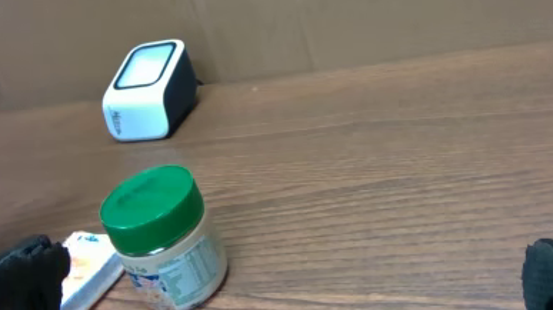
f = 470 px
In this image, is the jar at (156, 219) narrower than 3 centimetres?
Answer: No.
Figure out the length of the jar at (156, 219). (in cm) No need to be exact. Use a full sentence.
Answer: The longest measurement of the jar at (156, 219) is around 10 centimetres.
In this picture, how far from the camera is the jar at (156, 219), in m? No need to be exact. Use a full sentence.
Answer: The estimated depth of the jar at (156, 219) from the camera is 0.29 metres.
